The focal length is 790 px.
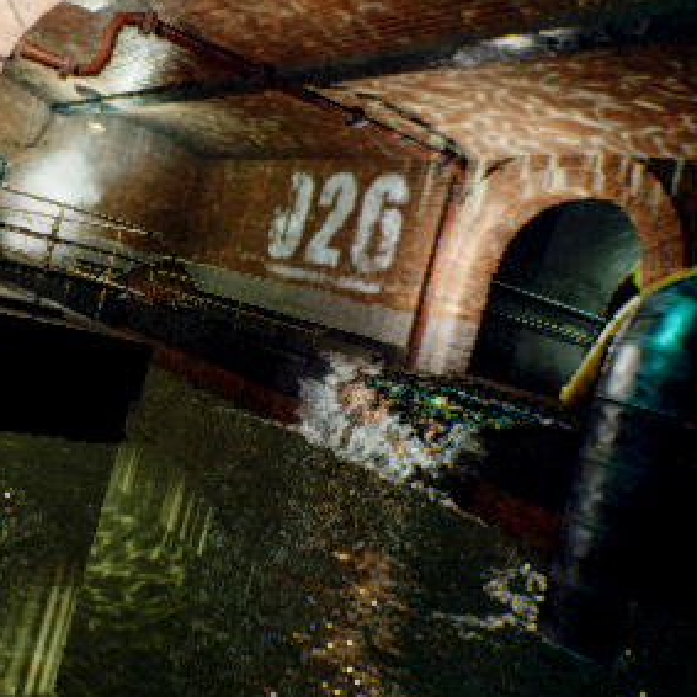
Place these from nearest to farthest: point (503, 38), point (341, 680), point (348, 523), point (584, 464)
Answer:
1. point (584, 464)
2. point (503, 38)
3. point (341, 680)
4. point (348, 523)

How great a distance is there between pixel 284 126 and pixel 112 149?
617 cm

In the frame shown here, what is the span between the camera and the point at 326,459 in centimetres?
1356

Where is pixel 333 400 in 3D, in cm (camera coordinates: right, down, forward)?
(-36, 81, 1354)

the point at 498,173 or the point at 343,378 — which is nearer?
the point at 343,378

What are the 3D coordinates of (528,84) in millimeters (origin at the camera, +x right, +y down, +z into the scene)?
(2424, -3761, 11555)

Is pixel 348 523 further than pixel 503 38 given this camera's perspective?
Yes

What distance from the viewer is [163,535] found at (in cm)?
1626

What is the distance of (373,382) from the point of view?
14.0 meters

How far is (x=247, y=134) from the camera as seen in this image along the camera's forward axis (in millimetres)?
18774

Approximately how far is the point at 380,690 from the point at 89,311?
11114 millimetres

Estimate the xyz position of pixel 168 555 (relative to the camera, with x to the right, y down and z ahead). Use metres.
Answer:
(-3.67, 4.08, 15.75)

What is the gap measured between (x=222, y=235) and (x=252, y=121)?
4.27 m

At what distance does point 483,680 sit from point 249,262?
11.8m

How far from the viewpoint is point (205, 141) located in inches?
815

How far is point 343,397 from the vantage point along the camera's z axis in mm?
13386

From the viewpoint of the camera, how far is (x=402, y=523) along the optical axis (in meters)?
12.5

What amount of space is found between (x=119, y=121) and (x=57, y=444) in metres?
14.5

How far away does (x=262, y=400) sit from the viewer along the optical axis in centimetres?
1503

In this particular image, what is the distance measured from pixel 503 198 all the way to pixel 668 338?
828 cm

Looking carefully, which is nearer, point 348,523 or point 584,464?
point 584,464

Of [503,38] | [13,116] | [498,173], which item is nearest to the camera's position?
[503,38]

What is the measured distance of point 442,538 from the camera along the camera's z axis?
1172 cm
